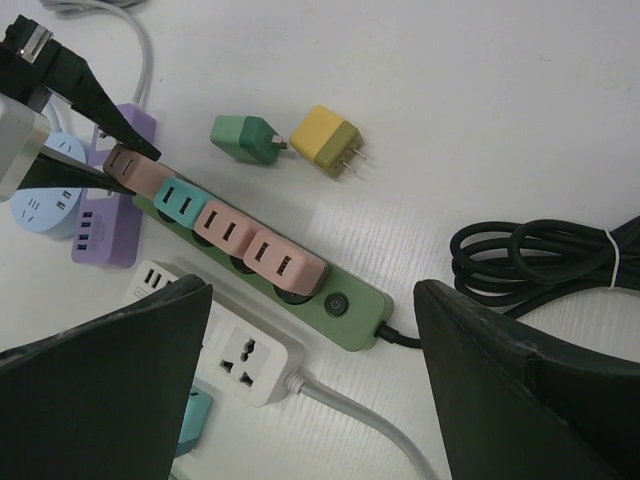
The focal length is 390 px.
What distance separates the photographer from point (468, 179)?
11.19 inches

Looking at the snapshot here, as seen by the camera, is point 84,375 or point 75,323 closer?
point 84,375

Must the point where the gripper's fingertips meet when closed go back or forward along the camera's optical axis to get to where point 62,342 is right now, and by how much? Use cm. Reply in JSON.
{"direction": "back", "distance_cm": 7.1}

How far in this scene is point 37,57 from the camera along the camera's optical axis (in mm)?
192

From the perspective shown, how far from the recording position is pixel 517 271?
0.740 ft

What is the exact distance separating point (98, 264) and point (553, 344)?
1.197 ft

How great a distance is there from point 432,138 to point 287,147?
0.390ft

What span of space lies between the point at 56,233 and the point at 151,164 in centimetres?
18.4

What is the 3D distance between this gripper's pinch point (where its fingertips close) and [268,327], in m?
0.16

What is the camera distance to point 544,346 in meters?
0.08

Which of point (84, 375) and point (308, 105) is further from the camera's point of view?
point (308, 105)

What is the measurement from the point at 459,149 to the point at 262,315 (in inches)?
7.81

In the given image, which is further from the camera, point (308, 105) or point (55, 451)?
point (308, 105)

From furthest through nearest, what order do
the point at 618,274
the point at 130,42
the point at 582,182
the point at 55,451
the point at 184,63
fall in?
the point at 130,42 → the point at 184,63 → the point at 582,182 → the point at 618,274 → the point at 55,451

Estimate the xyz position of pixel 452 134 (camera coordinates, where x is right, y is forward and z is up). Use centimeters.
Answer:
(10.2, 29.5, 7.7)

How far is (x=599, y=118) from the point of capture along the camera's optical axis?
264mm

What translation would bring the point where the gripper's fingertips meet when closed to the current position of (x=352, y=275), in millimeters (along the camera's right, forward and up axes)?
(27, 120, -8)

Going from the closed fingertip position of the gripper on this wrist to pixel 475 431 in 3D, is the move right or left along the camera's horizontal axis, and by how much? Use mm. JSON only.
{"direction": "right", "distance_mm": 40}

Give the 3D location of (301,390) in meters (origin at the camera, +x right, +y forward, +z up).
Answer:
(-0.011, 0.280, -0.110)

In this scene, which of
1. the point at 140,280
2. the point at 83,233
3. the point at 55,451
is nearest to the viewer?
the point at 55,451

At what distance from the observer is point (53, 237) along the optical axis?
402 millimetres

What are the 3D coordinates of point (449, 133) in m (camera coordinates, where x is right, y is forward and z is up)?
(0.100, 0.297, 0.078)

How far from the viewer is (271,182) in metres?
0.34

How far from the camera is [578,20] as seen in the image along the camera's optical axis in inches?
11.11

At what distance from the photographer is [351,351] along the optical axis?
0.26 m

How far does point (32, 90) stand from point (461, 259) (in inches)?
9.96

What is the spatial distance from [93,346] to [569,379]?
86 mm
